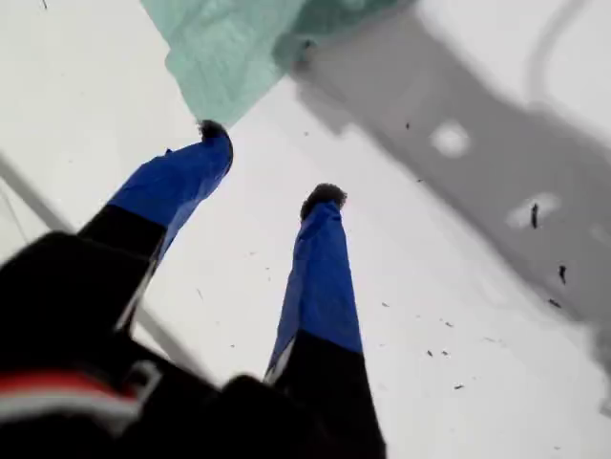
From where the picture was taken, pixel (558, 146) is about 158 millimeters away.
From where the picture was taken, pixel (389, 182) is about 203 millimeters away.
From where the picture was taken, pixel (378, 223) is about 217 millimeters away.
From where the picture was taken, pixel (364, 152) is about 202 millimeters away.
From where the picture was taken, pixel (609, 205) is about 161 millimeters away.
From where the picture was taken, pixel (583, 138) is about 152 millimeters away.
